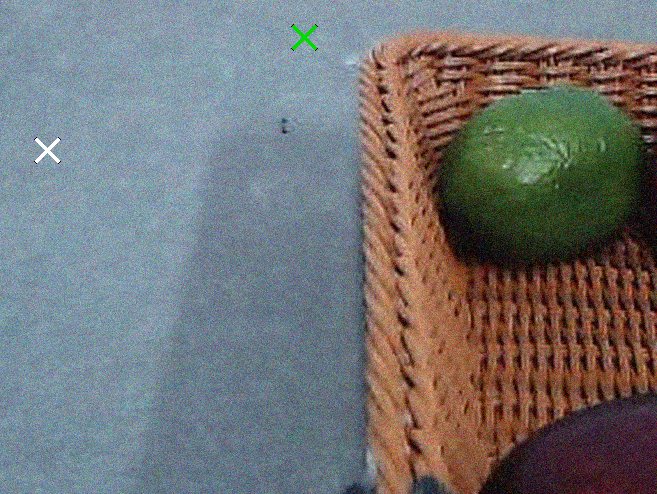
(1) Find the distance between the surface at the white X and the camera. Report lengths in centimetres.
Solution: about 44.4 cm
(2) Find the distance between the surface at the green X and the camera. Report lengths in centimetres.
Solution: about 56.5 cm
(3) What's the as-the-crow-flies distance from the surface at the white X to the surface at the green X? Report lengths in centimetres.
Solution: about 17.5 cm
